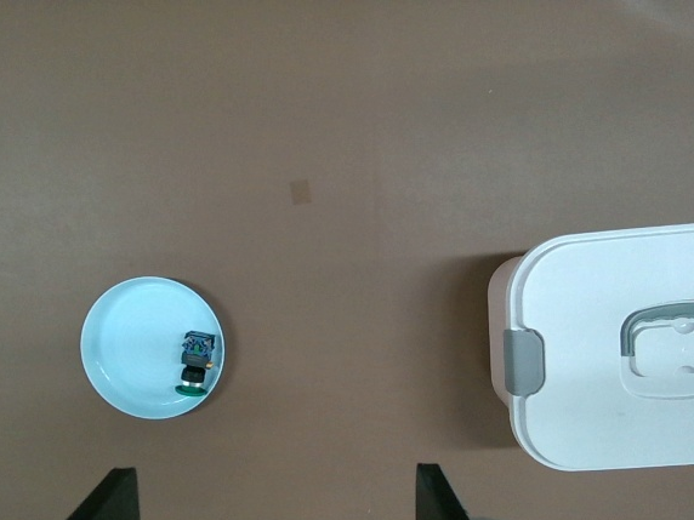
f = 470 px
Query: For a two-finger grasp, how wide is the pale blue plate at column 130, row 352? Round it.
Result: Around 0.19 m across.
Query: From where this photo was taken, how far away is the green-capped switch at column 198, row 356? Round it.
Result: The green-capped switch at column 198, row 356 sits about 0.59 m away.
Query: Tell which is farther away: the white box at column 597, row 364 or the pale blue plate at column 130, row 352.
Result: The pale blue plate sits farther back.
